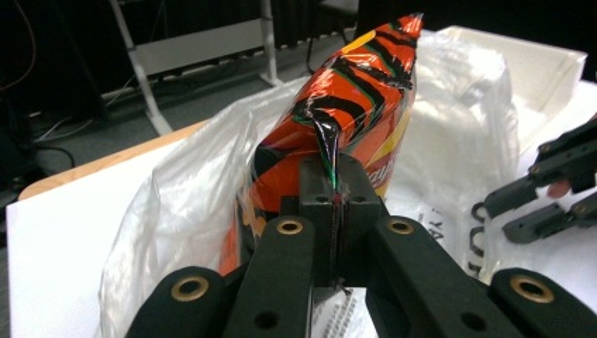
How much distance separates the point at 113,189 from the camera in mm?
346

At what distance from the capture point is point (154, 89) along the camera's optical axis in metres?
1.96

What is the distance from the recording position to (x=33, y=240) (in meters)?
0.29

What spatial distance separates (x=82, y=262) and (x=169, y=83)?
1.97m

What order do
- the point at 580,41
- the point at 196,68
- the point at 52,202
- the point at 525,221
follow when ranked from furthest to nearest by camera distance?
the point at 196,68
the point at 580,41
the point at 52,202
the point at 525,221

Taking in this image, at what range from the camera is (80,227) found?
1.000 ft

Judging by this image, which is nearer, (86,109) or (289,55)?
(86,109)

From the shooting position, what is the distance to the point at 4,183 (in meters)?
1.15

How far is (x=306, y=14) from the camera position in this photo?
94.51 inches

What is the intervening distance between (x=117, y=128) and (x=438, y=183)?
1.74 metres

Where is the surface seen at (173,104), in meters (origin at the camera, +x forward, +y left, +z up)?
(1.807, 0.738, 0.384)

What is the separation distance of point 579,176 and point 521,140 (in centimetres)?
18.2

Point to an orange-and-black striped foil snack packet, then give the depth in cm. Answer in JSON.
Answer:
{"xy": [349, 106], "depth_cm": 11.5}

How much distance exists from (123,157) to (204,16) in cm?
175.1

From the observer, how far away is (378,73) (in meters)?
0.13

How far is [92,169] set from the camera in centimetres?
40.0

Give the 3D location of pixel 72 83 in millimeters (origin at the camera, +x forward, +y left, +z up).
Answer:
(1378, 1027, 391)

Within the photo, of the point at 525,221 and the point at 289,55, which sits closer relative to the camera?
the point at 525,221
